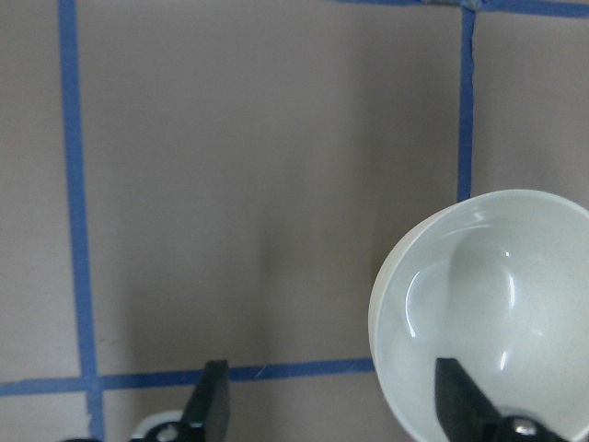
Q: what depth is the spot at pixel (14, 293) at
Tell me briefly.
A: Depth: 0.249 m.
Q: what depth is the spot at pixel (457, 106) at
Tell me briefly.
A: Depth: 0.280 m.
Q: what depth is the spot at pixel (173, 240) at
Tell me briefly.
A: Depth: 0.260 m.
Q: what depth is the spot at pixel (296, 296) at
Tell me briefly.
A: Depth: 0.273 m.
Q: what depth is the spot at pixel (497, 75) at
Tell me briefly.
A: Depth: 0.282 m.
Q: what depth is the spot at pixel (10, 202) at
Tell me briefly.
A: Depth: 0.244 m.
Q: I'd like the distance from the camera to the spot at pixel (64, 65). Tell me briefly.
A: That's 0.243 m.
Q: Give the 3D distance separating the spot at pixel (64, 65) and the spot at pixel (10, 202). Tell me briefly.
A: My estimate is 0.084 m.
